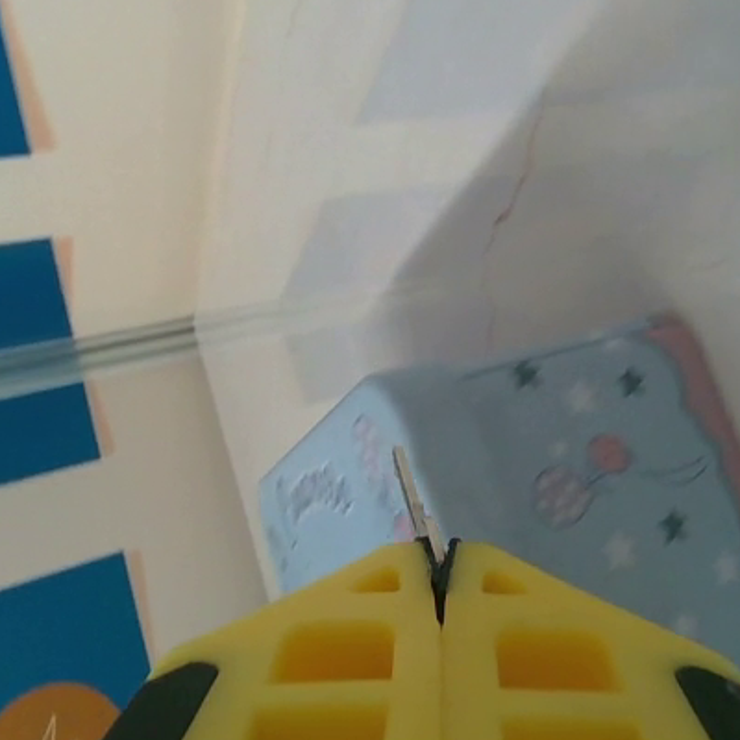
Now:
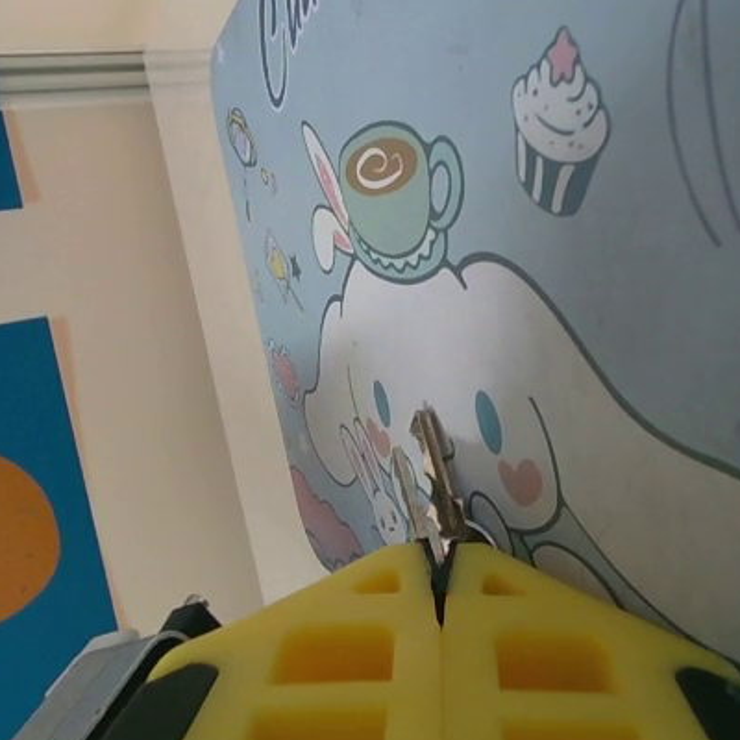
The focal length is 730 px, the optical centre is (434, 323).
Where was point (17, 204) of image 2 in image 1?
[96, 456]
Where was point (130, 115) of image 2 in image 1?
[185, 370]
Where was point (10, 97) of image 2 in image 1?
[89, 370]
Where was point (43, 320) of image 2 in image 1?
[120, 556]
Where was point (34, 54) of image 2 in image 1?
[107, 333]
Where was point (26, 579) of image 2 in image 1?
out of view
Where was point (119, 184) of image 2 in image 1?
[178, 427]
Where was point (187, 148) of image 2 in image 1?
[231, 397]
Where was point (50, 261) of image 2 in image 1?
[124, 502]
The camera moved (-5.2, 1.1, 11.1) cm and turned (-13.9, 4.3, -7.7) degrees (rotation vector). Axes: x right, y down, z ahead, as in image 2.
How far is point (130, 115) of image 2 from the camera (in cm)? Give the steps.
In image 1: (185, 370)
Lens distortion: small
Without the rotation = (185, 370) rotated by (13.9, -4.3, 7.7) degrees = (124, 151)
Parallax in y = 151 − 115 = 36 px
Pixels from centre = 151 − 323 = -172 px
Depth = (focal length × move down − pixels from centre × move ahead) / parallax = (730 × 1.1 − (-172) × 11.1) / 36 = (803 − (-1909.2)) / 36 = 2712.2 / 36 = 75.3 cm
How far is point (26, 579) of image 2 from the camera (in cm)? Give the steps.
In image 1: out of view, so can't triangulate
Depth by eye ≈ 66.9 cm
